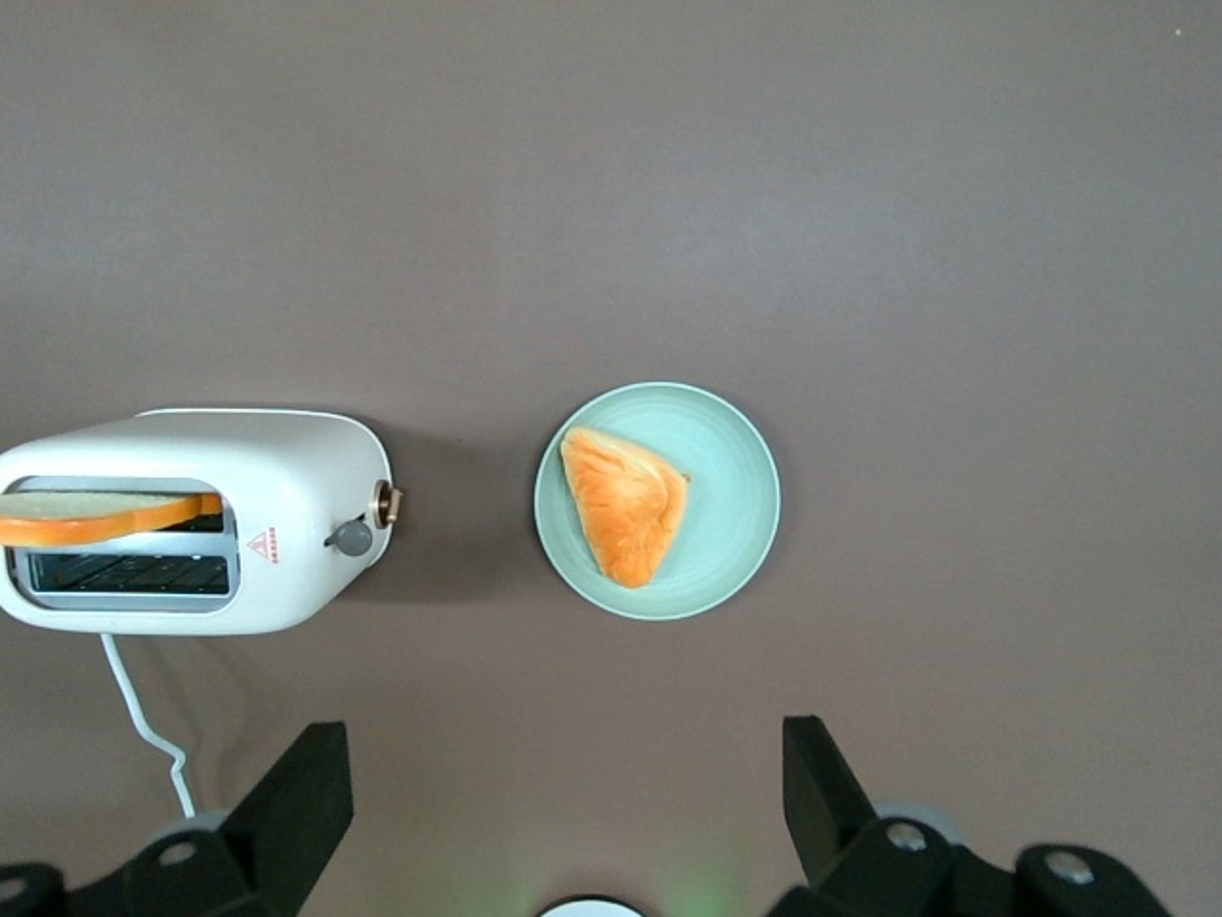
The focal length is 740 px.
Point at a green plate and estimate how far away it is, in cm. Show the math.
Pixel: (734, 440)
Edges: (533, 501), (779, 501)
Apparent size = 779 - 533 = 246 px
Physical size ≈ 20.0 cm
Distance from the camera = focal length × physical size / apparent size = 740 × 20.0 / 246 = 60.2 cm
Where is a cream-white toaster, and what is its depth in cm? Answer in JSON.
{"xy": [287, 503], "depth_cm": 45.8}
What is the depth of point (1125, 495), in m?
0.614
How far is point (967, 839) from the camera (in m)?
0.670
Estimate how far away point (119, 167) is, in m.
0.574
